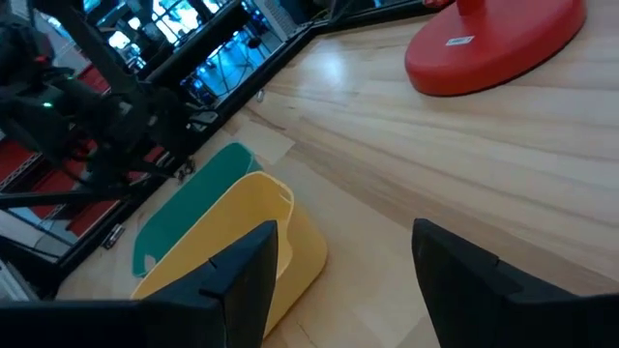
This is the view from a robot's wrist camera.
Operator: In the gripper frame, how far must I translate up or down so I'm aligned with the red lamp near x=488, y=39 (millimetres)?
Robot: For the arm to point straight at the red lamp near x=488, y=39, its up/down shift in the end effector's frame is 71 millimetres up.
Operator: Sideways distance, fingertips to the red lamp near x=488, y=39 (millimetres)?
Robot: Approximately 134 millimetres to the right.
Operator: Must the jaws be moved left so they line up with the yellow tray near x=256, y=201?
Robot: yep
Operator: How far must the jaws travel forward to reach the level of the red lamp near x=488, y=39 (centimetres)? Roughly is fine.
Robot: Approx. 18 centimetres.
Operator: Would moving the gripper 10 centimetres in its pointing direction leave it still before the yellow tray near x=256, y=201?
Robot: yep
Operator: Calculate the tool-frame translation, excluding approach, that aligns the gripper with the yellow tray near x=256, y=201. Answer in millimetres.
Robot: Move the gripper 61 millimetres to the left and 65 millimetres down.
